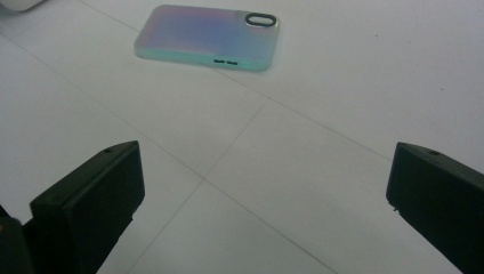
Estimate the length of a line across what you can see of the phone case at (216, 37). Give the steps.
Physical span ≈ 14.5 cm
Edges: (142, 30), (274, 43)
Apparent span = sqrt((274 - 142)^2 + (43 - 30)^2) = 133 px
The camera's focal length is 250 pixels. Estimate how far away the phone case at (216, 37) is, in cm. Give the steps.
Distance from the camera = focal length * physical span / apparent span = 250 * 14.5 / 133 = 27.3 cm
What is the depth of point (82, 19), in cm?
30.1
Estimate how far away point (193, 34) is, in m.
0.259
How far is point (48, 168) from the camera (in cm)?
20.8
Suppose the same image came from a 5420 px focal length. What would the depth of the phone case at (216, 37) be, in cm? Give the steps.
Distance from the camera = focal length * physical span / apparent span = 5420 * 14.5 / 133 = 590.9 cm
